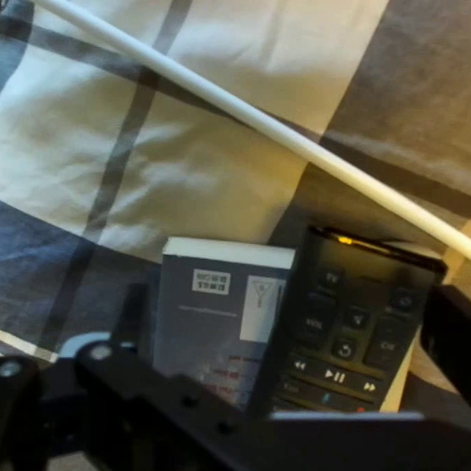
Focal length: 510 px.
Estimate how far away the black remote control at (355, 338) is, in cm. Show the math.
Real span ≈ 4.8 cm
Edges: (279, 315), (406, 355)
Span in the image = √((406 − 279)² + (355 − 315)²) = 133 px
Depth = focal length × real span ÷ span in the image = 510 × 4.8 ÷ 133 = 18.4 cm
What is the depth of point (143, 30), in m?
0.215
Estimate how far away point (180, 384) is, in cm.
9.7
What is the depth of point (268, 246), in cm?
22.6
